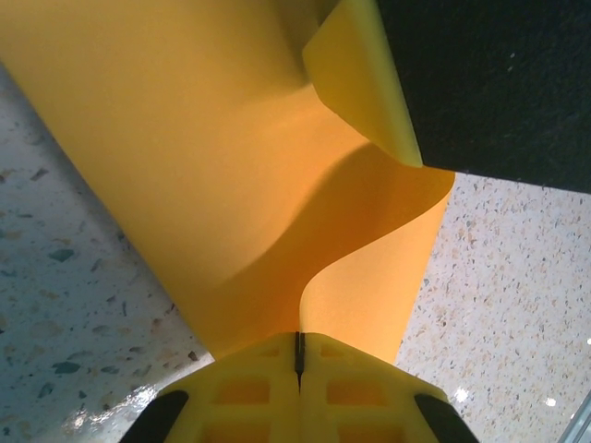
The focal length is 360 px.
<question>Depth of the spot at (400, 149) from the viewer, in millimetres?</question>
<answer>71</answer>
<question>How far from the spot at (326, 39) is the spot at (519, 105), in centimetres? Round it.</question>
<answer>4</answer>
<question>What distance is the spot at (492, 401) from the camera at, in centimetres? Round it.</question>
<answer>19</answer>
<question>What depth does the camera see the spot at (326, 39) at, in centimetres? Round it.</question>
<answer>7</answer>
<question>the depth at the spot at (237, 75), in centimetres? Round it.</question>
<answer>9</answer>
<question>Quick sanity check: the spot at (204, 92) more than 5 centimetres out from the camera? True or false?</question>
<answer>true</answer>
